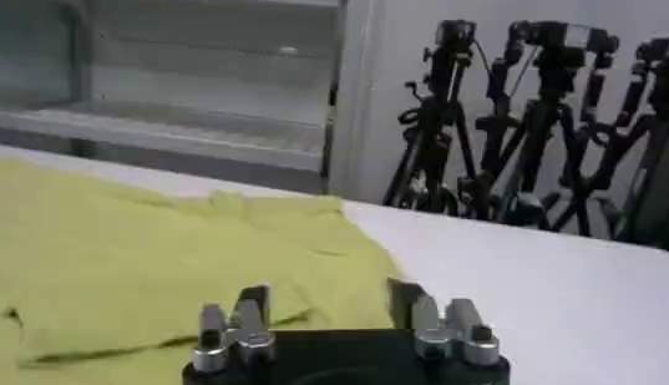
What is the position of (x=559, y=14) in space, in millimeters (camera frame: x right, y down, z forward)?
(706, -557, 1323)

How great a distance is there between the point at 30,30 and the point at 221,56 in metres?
0.541

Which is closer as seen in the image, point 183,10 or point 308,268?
point 308,268

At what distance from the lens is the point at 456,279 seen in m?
0.357

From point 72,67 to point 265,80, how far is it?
656 millimetres

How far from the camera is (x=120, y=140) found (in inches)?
40.38

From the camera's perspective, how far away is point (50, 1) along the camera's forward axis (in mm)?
1232

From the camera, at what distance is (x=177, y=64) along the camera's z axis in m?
1.333

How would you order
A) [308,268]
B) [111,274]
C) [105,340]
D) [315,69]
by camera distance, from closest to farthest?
[105,340]
[111,274]
[308,268]
[315,69]

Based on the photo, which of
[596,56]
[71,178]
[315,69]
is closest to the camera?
[71,178]

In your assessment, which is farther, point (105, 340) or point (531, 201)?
point (531, 201)

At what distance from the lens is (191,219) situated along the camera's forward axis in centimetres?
41.2

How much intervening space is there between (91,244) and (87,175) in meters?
0.206

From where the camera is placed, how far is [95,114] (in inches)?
47.22

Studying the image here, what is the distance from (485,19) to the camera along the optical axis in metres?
1.343

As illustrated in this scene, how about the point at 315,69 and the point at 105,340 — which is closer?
the point at 105,340

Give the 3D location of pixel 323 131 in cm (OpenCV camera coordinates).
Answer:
(-3.5, -18.2, 124.6)

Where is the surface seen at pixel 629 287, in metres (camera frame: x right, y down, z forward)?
(0.270, 0.087, 0.378)

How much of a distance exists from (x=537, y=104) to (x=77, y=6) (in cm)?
140.1

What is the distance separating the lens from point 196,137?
1004 mm

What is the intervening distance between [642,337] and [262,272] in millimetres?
290

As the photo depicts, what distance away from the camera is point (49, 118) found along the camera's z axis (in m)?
1.079

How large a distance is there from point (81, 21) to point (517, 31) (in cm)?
130.7
